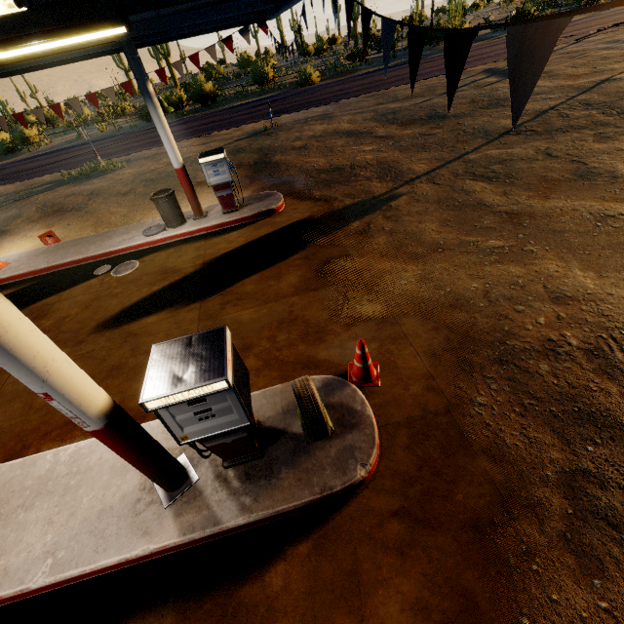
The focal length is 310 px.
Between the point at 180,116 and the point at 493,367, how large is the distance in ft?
93.9

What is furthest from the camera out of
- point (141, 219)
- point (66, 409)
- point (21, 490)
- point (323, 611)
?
point (141, 219)

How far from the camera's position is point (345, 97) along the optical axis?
57.2 ft

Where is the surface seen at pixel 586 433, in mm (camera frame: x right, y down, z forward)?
(2907, 1286, 3305)

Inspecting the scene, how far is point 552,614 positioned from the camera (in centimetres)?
242

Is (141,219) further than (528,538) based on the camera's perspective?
Yes

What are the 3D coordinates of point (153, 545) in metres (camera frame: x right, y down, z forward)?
(-1.53, 2.25, 3.00)

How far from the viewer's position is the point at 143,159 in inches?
602

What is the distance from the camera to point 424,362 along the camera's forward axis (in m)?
4.31

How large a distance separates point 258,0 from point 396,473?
8.90 meters

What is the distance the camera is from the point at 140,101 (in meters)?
40.2

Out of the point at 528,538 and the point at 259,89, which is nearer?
the point at 528,538

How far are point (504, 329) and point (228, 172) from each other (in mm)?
7242

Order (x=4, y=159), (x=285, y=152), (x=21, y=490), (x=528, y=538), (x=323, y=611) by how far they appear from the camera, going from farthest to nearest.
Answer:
(x=4, y=159) > (x=285, y=152) > (x=21, y=490) > (x=528, y=538) > (x=323, y=611)

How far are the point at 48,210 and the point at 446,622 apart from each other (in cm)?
1627

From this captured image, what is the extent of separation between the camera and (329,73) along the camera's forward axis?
26.9m

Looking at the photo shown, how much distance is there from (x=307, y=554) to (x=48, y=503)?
9.70 ft

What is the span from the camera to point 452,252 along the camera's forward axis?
240 inches

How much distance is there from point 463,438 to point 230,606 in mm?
2776

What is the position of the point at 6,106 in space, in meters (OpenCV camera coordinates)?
(-42.22, -28.35, 43.09)

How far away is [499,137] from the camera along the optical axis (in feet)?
32.1

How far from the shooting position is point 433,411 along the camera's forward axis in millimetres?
3740

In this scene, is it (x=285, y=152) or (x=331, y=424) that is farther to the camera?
(x=285, y=152)
